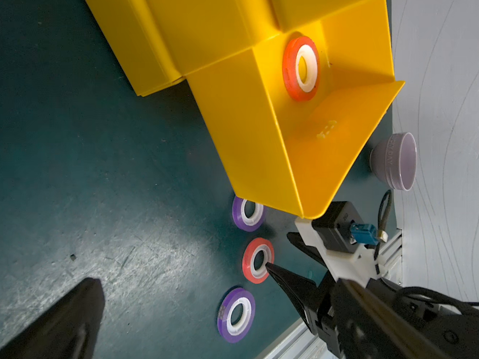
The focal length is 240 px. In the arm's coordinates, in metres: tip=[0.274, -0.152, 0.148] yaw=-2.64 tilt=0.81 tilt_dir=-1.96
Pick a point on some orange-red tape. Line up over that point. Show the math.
Orange-red tape: at (300, 68)
Going straight down, the gripper lands at: (116, 222)
Error right in the picture ≈ 0.155 m
Error up in the picture ≈ 0.134 m
Picture right, in the arm's axes = (cos(yaw), sin(yaw)) = (cos(-2.64), sin(-2.64)) = (-0.877, -0.481)
Picture up, in the arm's axes = (-sin(yaw), cos(yaw)) = (0.481, -0.877)
Move = error right · picture right + error up · picture up = 0.155 · (-0.877, -0.481) + 0.134 · (0.481, -0.877) = (-0.071, -0.192) m
New position = tip + move = (0.274, -0.152) + (-0.071, -0.192) = (0.203, -0.344) m
Length of the move = √((-0.071)² + (-0.192)²) = 0.205 m
Already lined up (within 0.02 m)? 0.205 ≥ 0.02, so no
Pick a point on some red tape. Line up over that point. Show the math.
Red tape: at (258, 260)
Going straight down, the gripper lands at: (116, 222)
Error right in the picture ≈ 0.173 m
Error up in the picture ≈ -0.073 m
Picture right, in the arm's axes = (cos(yaw), sin(yaw)) = (cos(-2.64), sin(-2.64)) = (-0.877, -0.481)
Picture up, in the arm's axes = (-sin(yaw), cos(yaw)) = (0.481, -0.877)
Move = error right · picture right + error up · picture up = 0.173 · (-0.877, -0.481) + (-0.073) · (0.481, -0.877) = (-0.187, -0.019) m
New position = tip + move = (0.274, -0.152) + (-0.187, -0.019) = (0.087, -0.171) m
Length of the move = √((-0.187)² + (-0.019)²) = 0.188 m
Already lined up (within 0.02 m)? 0.188 ≥ 0.02, so no
